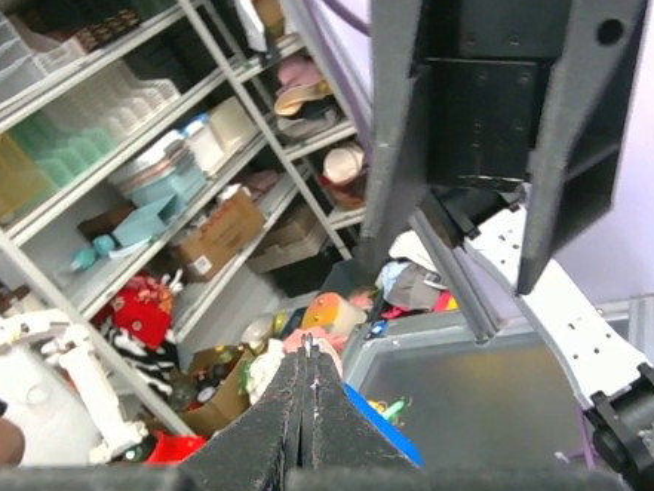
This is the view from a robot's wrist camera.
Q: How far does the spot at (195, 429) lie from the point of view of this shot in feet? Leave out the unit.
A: 7.2
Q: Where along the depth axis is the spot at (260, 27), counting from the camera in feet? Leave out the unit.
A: 7.6
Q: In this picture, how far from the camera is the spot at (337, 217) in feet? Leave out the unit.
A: 9.4
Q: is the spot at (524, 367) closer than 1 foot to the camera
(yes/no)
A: No.
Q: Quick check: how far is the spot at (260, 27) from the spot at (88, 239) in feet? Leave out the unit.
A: 3.6
